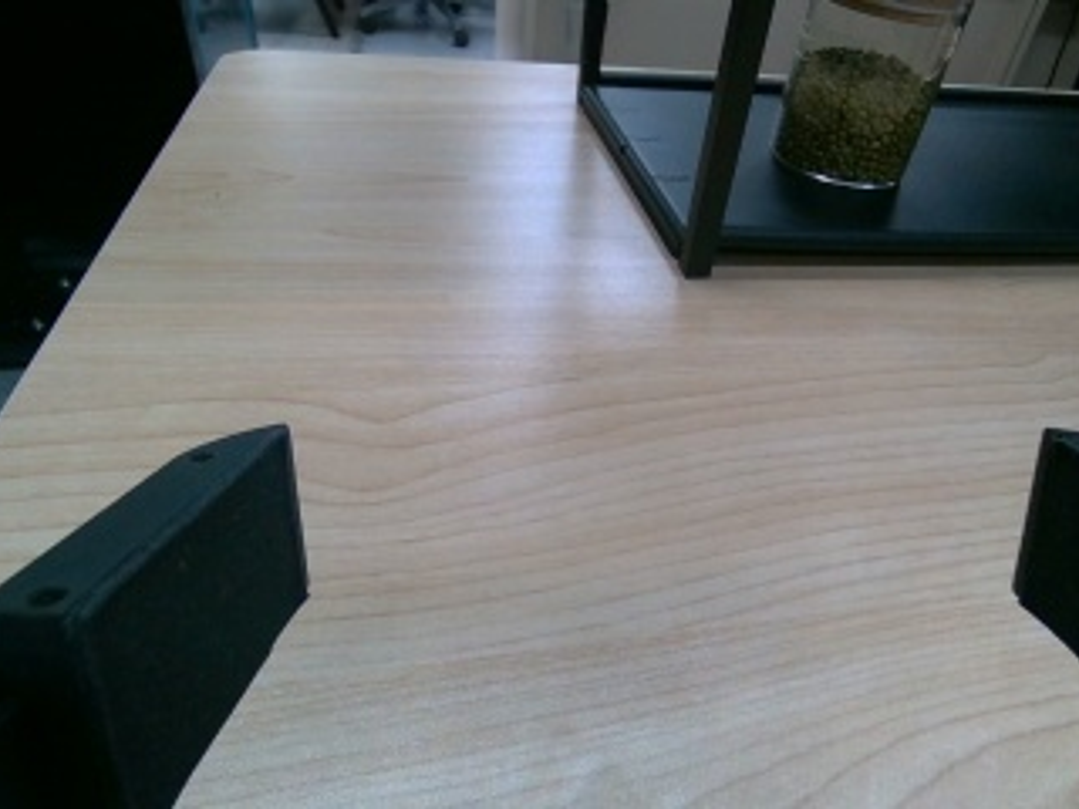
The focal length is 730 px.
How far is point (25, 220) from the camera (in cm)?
106.8
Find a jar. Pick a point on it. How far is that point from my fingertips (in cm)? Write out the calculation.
Where the fingertips would meet: pixel (652, 453), depth ≈ 11.4 cm
Jar: pixel (875, 42), depth ≈ 29.8 cm
Forward = object depth - fingertip depth = 29.8 - 11.4 = 18.4 cm
Right of the fingertips ≈ 10.7 cm
Down from the fingertips ≈ -15.6 cm
Straight-line distance = √(forward² + right² + down²) = √(18.4² + 10.7² + (-15.6)²) = 26.4 cm
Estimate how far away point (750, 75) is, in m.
0.225
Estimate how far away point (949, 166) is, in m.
0.365
